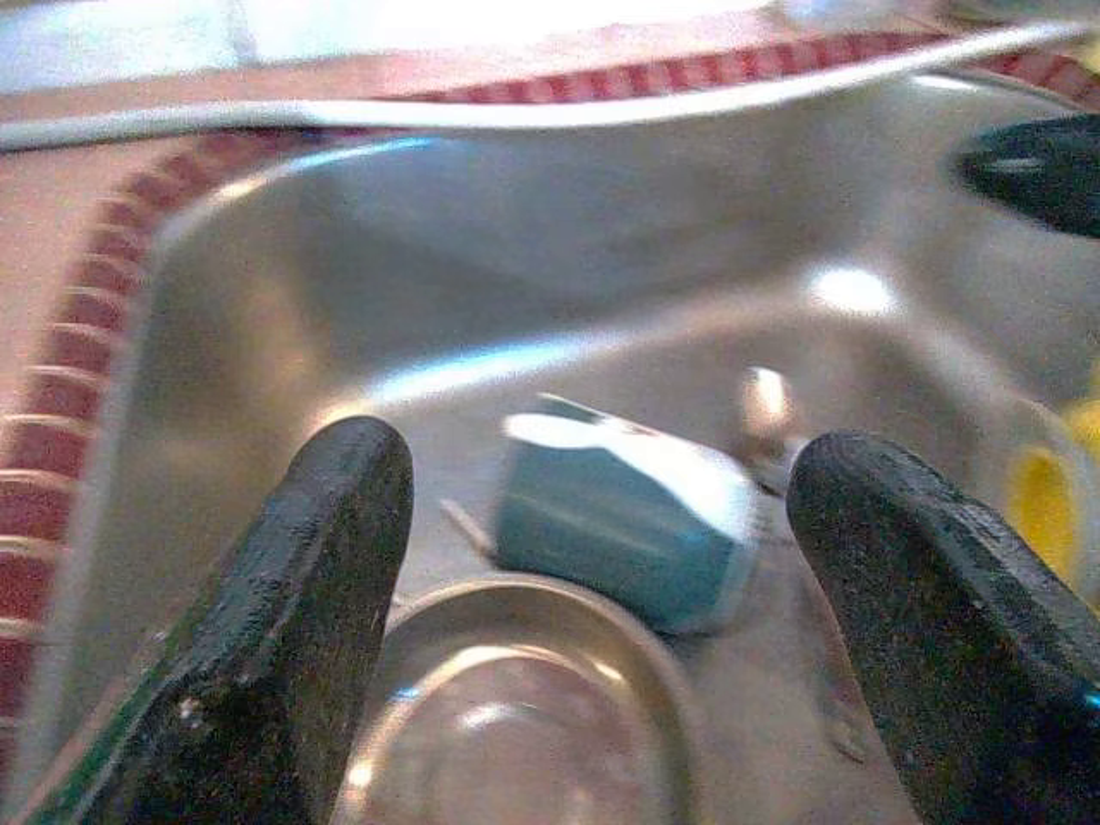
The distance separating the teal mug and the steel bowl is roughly 9 centimetres.
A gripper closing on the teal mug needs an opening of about 7 centimetres.
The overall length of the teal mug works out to 10 centimetres.
